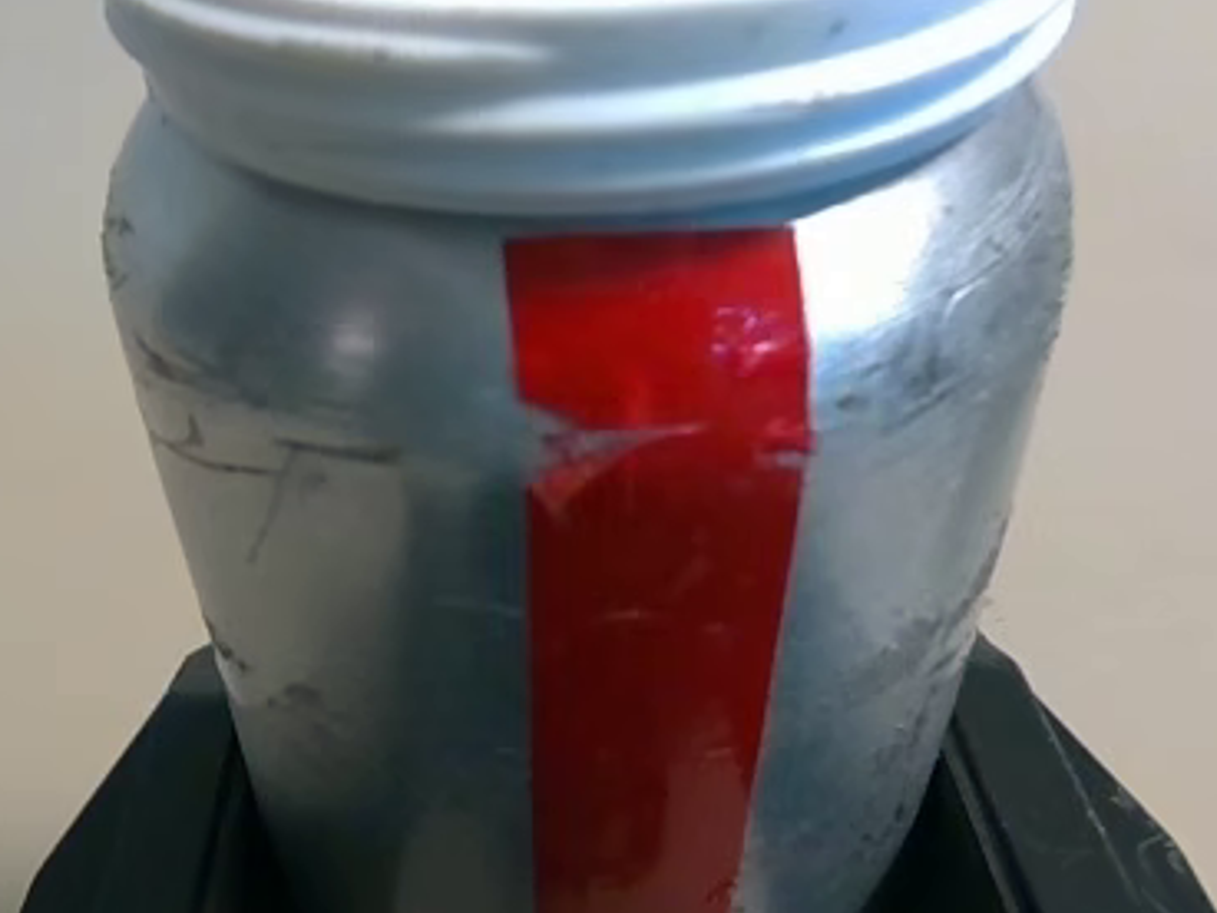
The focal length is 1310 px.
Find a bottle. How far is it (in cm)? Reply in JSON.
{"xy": [613, 560], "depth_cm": 6.2}
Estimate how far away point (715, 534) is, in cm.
6.2
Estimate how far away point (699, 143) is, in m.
0.05
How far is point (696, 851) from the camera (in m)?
0.08
